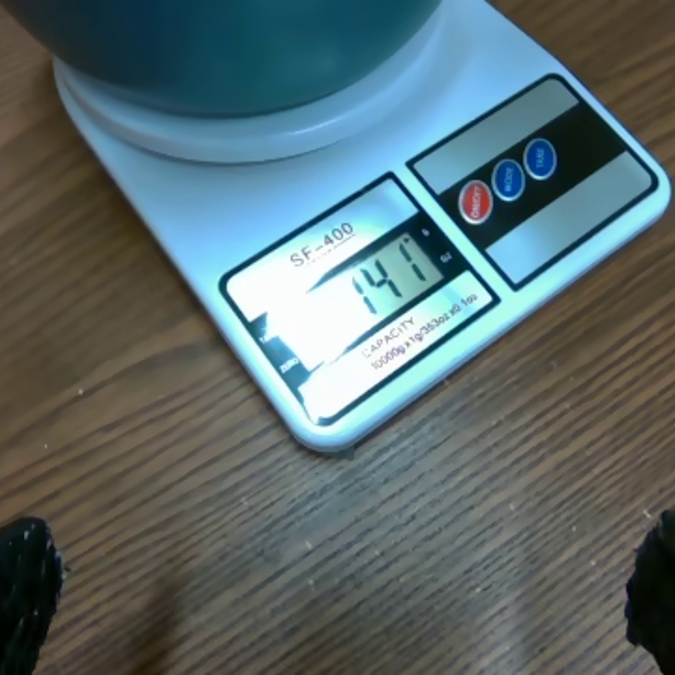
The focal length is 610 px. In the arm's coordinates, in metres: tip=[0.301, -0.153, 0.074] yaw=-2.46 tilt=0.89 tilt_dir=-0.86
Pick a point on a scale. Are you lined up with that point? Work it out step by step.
Scale: pixel (377, 218)
Spot straight below the gripper: (361, 583)
Offset right in the image ≈ 0.005 m
Offset up in the image ≈ 0.106 m
Image right, in the arm's axes = (cos(yaw), sin(yaw)) = (cos(-2.46), sin(-2.46)) = (-0.777, -0.630)
Image up, in the arm's axes = (-sin(yaw), cos(yaw)) = (0.630, -0.777)
Move = offset right * image right + offset up * image up = 0.005 * (-0.777, -0.630) + 0.106 * (0.630, -0.777) = (0.063, -0.086) m
Goal = tip + move = (0.301, -0.153) + (0.063, -0.086) = (0.364, -0.239) m
Distance to move = sqrt(0.063^2 + (-0.086)^2) = 0.107 m
Lined up (within 0.02 m)? 0.107 >= 0.02, so no
